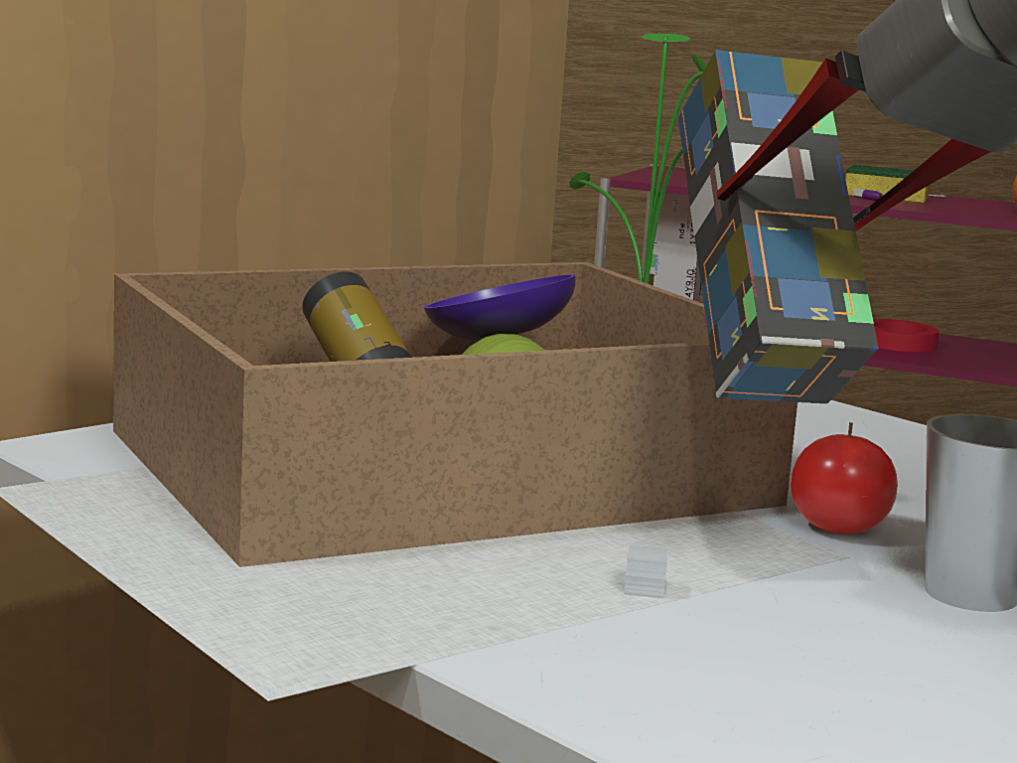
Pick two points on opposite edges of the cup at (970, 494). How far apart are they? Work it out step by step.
Physical size ≈ 12.2 cm
Endpoints: (970, 414), (970, 609)
Size in the image = 609 - 414 = 195 px
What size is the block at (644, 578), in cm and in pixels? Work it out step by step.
Physical size ≈ 3.0 cm
Endpoints: (643, 596), (648, 546)
Size in the image = sqrt((648 - 643)^2 + (596 - 546)^2) = 50 px
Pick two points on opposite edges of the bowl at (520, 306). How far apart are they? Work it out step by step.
Physical size ≈ 10.3 cm
Endpoints: (435, 324), (570, 297)
Size in the image = sqrt((570 - 435)^2 + (324 - 297)^2) = 138 px
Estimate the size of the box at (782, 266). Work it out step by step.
Physical size ≈ 21.0 cm
Endpoints: (753, 54), (801, 402)
Size in the image = sqrt((801 - 753)^2 + (402 - 54)^2) = 351 px
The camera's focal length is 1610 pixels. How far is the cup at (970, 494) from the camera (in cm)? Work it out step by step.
Depth = focal length * physical size / size in the image = 1610 * 12.2 / 195 = 100.7 cm
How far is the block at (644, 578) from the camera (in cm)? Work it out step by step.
Depth = focal length * physical size / size in the image = 1610 * 3.0 / 50 = 96.6 cm
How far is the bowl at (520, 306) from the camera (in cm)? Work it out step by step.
Depth = focal length * physical size / size in the image = 1610 * 10.3 / 138 = 120.2 cm
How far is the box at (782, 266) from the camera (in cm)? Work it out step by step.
Depth = focal length * physical size / size in the image = 1610 * 21.0 / 351 = 96.3 cm
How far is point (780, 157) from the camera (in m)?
0.929
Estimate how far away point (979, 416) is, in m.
0.996
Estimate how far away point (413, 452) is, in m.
0.987
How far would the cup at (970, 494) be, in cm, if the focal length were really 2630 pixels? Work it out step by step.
Depth = focal length * physical size / size in the image = 2630 * 12.2 / 195 = 164.5 cm
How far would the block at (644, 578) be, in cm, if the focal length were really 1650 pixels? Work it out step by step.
Depth = focal length * physical size / size in the image = 1650 * 3.0 / 50 = 99.0 cm
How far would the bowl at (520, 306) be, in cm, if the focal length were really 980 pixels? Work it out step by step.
Depth = focal length * physical size / size in the image = 980 * 10.3 / 138 = 73.1 cm
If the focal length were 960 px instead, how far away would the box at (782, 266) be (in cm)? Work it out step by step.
Depth = focal length * physical size / size in the image = 960 * 21.0 / 351 = 57.4 cm
